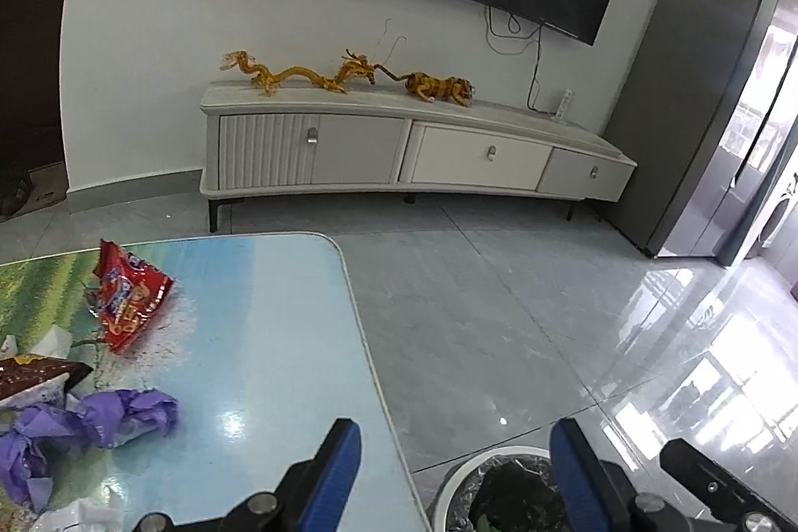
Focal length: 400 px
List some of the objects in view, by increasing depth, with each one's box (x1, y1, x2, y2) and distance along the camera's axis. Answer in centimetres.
red snack bag: [94, 240, 174, 354]; 23.2 cm
white tv cabinet: [200, 81, 635, 232]; 99.1 cm
golden dragon figurine: [220, 49, 375, 96]; 103.8 cm
golden tiger figurine: [374, 63, 474, 107]; 118.8 cm

